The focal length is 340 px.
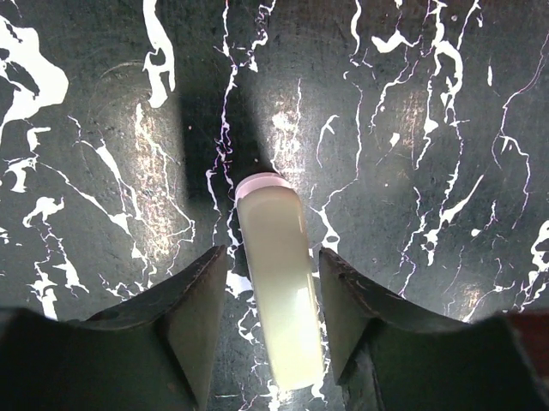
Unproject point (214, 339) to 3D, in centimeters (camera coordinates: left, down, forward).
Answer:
(2.2, 4.7, 12.1)

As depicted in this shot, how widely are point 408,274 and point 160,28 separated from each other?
0.646 feet

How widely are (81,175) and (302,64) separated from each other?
11.8 cm

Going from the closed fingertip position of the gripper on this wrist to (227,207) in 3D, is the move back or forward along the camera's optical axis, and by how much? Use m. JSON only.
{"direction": "forward", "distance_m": 0.029}

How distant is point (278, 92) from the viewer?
160 millimetres

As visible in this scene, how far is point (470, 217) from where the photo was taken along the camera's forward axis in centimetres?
20.9

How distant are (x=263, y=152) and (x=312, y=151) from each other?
2.6 centimetres

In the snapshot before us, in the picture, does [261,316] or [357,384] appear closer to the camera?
[357,384]

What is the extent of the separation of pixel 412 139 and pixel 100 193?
16.4cm

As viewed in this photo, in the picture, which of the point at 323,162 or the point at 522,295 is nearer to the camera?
the point at 323,162

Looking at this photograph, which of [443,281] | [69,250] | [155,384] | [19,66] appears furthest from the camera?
[443,281]

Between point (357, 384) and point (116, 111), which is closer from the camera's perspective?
point (357, 384)

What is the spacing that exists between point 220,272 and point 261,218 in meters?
0.029

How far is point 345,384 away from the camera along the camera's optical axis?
0.305ft

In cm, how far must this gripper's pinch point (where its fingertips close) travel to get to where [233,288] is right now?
6.0

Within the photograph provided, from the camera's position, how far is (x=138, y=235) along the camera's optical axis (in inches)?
6.90

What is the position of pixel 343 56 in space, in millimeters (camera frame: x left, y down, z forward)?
(-32, -73, 159)

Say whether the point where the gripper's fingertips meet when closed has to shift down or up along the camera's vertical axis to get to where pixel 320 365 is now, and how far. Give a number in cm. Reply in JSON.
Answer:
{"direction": "down", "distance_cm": 5.9}

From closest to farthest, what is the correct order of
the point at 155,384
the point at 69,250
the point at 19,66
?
1. the point at 155,384
2. the point at 19,66
3. the point at 69,250

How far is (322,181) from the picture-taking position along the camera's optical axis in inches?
7.16

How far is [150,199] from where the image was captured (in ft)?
0.554

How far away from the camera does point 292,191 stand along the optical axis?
0.147 metres

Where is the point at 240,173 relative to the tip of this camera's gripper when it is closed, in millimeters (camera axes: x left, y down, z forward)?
(16, -37, 23)

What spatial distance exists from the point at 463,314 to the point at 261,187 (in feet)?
0.631

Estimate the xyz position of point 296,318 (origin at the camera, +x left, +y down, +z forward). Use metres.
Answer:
(-0.010, 0.051, 0.155)

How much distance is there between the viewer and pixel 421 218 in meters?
0.203

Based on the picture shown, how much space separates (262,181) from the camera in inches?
6.16
